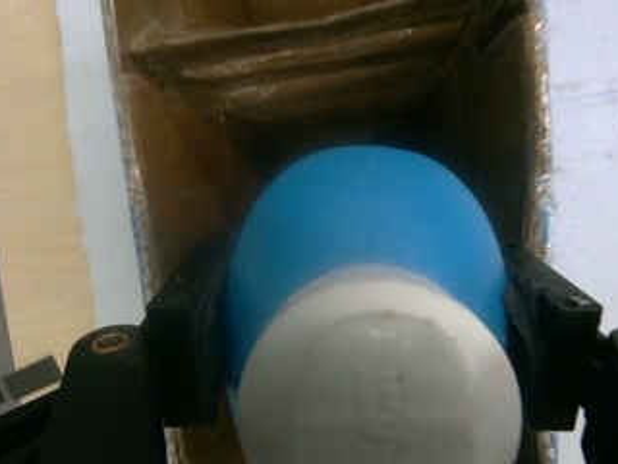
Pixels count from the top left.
Which is closest to the camera between the surface at (505, 18) and the surface at (325, 62)?
A) the surface at (325, 62)
B) the surface at (505, 18)
B

Estimate depth: the surface at (371, 219).
A) 76 mm
B) 142 mm
A

depth of the surface at (12, 43)
A) 94 mm
B) 303 mm
C) 52 mm
D) 168 mm
B

Which of these is closer to the viewer: the surface at (510, 53) or the surface at (205, 138)?
A) the surface at (205, 138)
B) the surface at (510, 53)
B

Compute the depth of the surface at (615, 151) in camera coordinates.
A) 479 mm
B) 251 mm
B

